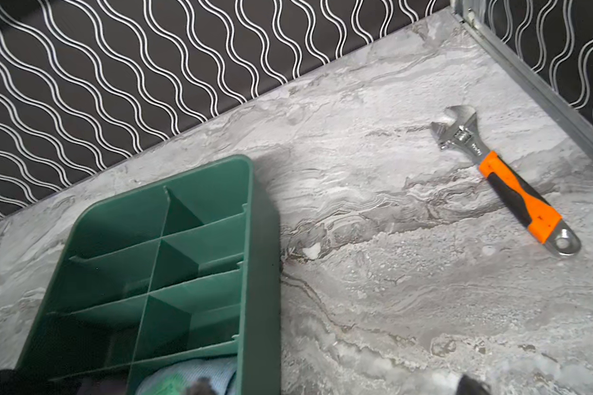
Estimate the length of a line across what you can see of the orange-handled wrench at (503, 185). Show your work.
Physical size ~ 19.7 cm
Edge pixels: (443, 111), (560, 255)
Apparent size = sqrt((560 - 443)**2 + (255 - 111)**2) = 186 px
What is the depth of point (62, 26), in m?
0.444
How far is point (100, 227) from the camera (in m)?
0.366
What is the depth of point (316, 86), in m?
0.496
